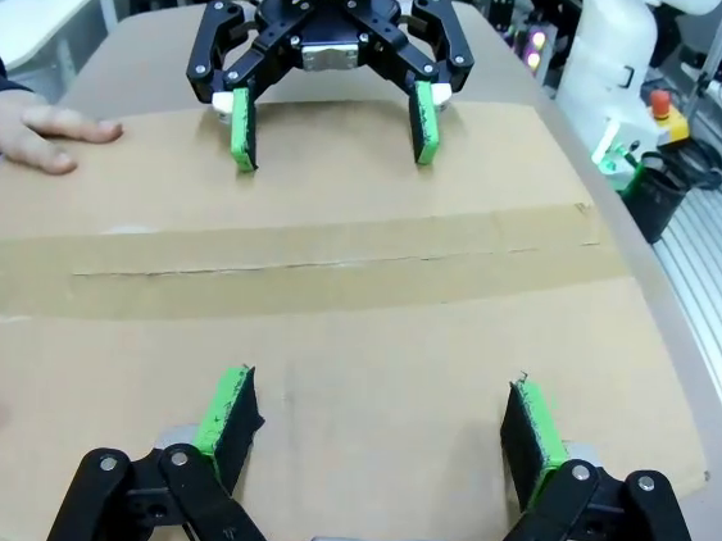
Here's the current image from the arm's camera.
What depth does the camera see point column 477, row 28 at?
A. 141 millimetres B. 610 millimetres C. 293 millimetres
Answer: B. 610 millimetres
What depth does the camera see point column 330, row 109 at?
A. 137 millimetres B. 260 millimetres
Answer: B. 260 millimetres
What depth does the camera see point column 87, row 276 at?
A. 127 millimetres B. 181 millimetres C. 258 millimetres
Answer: B. 181 millimetres
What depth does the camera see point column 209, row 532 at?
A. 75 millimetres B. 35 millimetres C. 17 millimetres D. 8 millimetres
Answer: A. 75 millimetres
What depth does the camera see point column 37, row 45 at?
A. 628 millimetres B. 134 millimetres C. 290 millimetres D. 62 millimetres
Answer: A. 628 millimetres
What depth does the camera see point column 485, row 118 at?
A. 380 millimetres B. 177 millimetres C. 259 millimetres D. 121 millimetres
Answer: C. 259 millimetres
